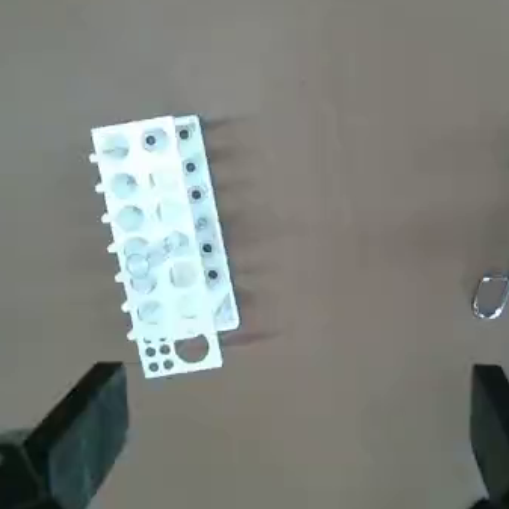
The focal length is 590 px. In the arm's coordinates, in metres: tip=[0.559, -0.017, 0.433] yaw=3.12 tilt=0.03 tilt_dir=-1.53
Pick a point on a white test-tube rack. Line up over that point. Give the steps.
White test-tube rack: at (165, 245)
Spot straight below the gripper: (334, 189)
Error right in the picture ≈ -0.142 m
Error up in the picture ≈ -0.036 m
Picture right, in the arm's axes = (cos(yaw), sin(yaw)) = (cos(3.12), sin(3.12)) = (-1.000, 0.022)
Picture up, in the arm's axes = (-sin(yaw), cos(yaw)) = (-0.022, -1.000)
Move = error right · picture right + error up · picture up = -0.142 · (-1.000, 0.022) + (-0.036) · (-0.022, -1.000) = (0.143, 0.033) m
Target = tip + move = (0.559, -0.017) + (0.143, 0.033) = (0.702, 0.016) m
Distance to move = √(0.143² + 0.033²) = 0.147 m
Lined up to begin with (within 0.02 m)? 0.147 ≥ 0.02, so no
